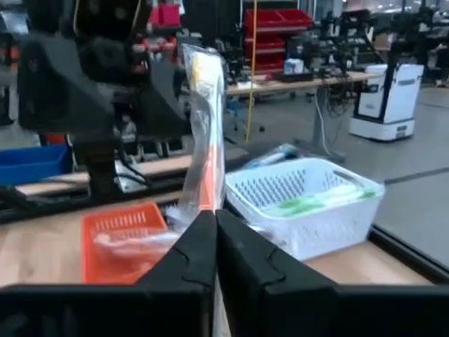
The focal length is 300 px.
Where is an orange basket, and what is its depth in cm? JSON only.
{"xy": [137, 220], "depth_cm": 47.0}
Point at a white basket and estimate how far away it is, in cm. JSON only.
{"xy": [311, 234], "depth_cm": 38.9}
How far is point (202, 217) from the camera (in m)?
0.10
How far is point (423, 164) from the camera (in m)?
2.67
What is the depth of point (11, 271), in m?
0.42
